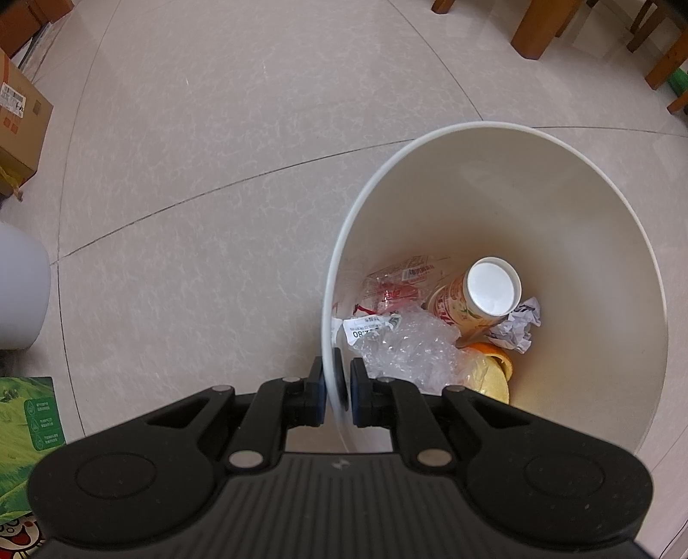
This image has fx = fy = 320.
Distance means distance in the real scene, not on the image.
How far is point column 249, row 238 from point column 506, row 152? It comes to 12.0 inches.
How far is point column 225, row 416 from point column 265, row 153? It comes to 15.8 inches.
How far is point column 464, row 486 from point column 620, row 279? It comes to 8.2 inches.
How far into the scene is point column 225, row 416, counting from the camera? 3.3 inches.
